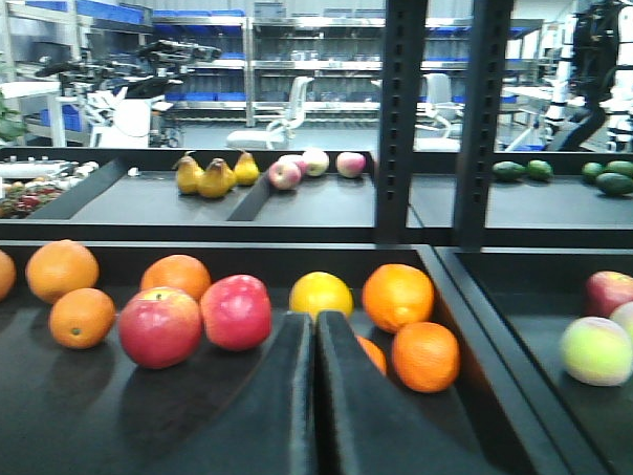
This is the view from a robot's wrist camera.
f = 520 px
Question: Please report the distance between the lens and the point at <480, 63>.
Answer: about 744 millimeters

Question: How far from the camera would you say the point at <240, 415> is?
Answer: about 76 millimeters

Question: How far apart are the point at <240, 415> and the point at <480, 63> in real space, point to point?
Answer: about 763 millimeters

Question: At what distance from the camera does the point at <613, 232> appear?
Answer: about 902 millimeters

